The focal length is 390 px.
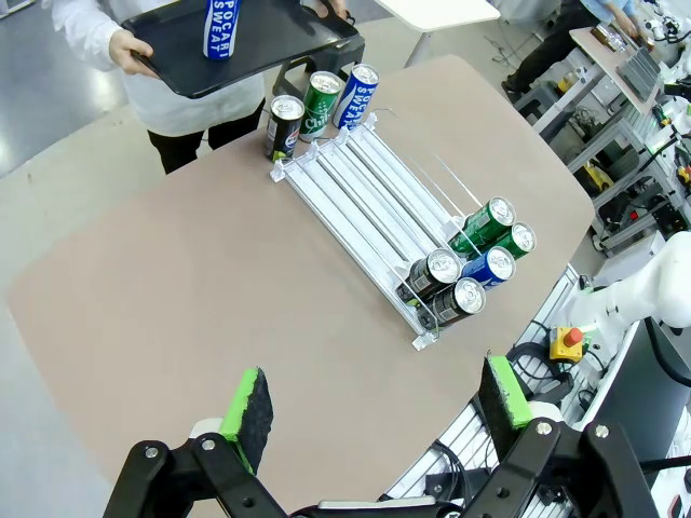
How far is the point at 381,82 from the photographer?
2.664 feet

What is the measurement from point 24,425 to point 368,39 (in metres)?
2.813

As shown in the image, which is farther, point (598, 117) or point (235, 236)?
point (598, 117)

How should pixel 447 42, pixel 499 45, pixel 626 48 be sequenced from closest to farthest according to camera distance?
pixel 626 48 < pixel 447 42 < pixel 499 45

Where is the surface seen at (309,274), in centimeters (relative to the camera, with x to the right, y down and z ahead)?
(-5.4, 1.7, 59.8)

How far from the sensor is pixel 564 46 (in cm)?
185.4

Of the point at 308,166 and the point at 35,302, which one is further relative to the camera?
the point at 308,166

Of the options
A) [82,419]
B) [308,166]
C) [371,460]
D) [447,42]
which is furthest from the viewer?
[447,42]

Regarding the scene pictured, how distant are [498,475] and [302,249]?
0.530m

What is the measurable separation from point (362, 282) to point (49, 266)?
0.500 m

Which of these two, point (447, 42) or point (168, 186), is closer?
point (168, 186)

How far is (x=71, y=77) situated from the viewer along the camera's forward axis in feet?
5.148

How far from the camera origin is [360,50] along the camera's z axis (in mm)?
1621

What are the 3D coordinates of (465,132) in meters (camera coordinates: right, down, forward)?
(0.278, -0.302, 0.836)

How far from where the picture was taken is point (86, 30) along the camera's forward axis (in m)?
0.493

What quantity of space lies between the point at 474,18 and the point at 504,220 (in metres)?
1.002

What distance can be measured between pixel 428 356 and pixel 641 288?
550 mm

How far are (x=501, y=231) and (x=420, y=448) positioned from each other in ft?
1.180

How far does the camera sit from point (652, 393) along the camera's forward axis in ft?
2.754

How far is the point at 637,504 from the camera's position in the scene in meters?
0.076

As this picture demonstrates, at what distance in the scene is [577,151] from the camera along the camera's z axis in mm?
2584

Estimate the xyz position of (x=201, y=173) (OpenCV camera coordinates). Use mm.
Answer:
(-236, -149, 605)

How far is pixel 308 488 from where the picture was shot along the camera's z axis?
0.481m
